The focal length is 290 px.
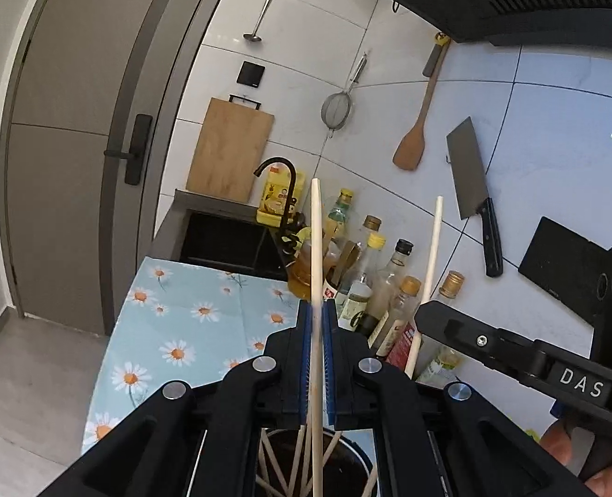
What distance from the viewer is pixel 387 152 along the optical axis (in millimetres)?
713

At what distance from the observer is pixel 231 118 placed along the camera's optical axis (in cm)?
97.7

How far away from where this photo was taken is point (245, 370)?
7.7cm

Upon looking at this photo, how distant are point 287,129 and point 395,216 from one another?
0.640m

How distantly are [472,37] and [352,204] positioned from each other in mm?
576

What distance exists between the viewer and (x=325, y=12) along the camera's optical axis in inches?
34.24

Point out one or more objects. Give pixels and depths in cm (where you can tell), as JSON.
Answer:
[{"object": "pale wooden chopstick", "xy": [316, 247]}, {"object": "black tap", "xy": [292, 186], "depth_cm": 101.2}, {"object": "cleaver", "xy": [472, 176], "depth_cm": 43.3}]

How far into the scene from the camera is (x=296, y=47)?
3.019 ft

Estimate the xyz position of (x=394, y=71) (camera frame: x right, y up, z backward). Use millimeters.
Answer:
(262, 532, -722)

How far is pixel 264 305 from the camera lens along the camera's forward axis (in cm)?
64.6

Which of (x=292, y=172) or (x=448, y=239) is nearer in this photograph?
(x=448, y=239)

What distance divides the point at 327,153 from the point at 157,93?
0.723 meters

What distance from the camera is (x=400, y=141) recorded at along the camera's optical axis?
0.666m

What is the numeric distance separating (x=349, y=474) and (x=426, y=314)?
171 mm

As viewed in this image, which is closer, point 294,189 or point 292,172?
point 292,172

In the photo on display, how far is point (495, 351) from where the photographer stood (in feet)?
0.350

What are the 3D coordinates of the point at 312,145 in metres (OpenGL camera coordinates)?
(0.023, 0.419, -1.124)

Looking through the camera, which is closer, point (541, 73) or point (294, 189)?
point (541, 73)
